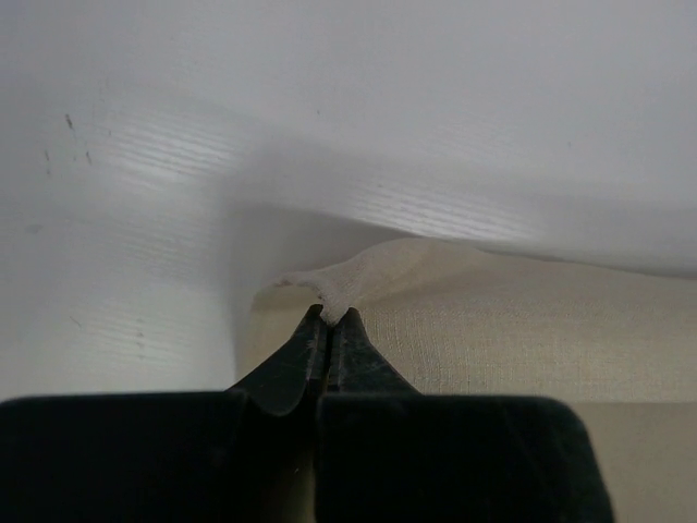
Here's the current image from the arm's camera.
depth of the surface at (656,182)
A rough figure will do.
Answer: 33 cm
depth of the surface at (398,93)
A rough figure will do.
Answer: 27 cm
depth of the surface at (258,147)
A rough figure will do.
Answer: 26 cm
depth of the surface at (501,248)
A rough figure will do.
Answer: 31 cm
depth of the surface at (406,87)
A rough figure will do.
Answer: 27 cm
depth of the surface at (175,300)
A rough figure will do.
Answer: 26 cm
